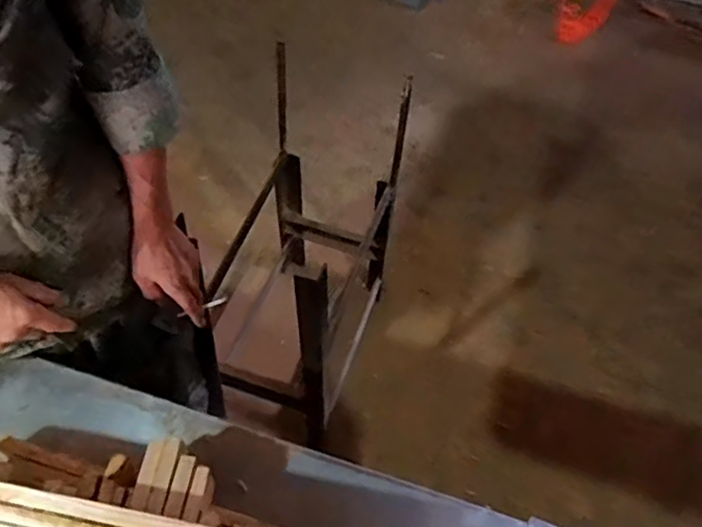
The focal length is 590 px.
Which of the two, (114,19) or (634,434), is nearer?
(114,19)

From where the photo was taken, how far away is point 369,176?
1.985 metres

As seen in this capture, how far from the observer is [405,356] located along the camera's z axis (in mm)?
1527

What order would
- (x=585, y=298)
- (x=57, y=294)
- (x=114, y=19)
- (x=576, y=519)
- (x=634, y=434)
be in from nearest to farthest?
(x=114, y=19) → (x=57, y=294) → (x=576, y=519) → (x=634, y=434) → (x=585, y=298)

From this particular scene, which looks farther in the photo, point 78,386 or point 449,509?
point 78,386

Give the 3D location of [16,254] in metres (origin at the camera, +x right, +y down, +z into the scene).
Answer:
(-0.365, -0.010, 0.644)

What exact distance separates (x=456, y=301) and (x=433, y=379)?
255mm

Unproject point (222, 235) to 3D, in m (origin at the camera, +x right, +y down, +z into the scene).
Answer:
(-0.417, -0.090, 1.918)

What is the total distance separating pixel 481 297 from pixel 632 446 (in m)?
0.523

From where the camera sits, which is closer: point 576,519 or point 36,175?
point 36,175

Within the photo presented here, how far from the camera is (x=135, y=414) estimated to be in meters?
0.768

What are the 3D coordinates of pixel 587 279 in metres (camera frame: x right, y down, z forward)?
(0.684, 0.047, 1.709)

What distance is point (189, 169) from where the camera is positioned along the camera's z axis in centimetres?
188.9

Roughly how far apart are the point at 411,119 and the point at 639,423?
1.158 m

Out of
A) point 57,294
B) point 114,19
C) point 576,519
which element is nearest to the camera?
point 114,19

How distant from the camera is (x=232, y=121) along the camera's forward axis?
1.970 m

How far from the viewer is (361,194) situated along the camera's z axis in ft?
6.554

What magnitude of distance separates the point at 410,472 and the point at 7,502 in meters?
0.998

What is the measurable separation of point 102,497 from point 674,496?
51.81 inches

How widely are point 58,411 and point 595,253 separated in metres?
1.493

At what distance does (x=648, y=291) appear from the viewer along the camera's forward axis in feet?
5.614

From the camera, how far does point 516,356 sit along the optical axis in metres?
1.538

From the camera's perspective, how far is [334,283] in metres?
1.607
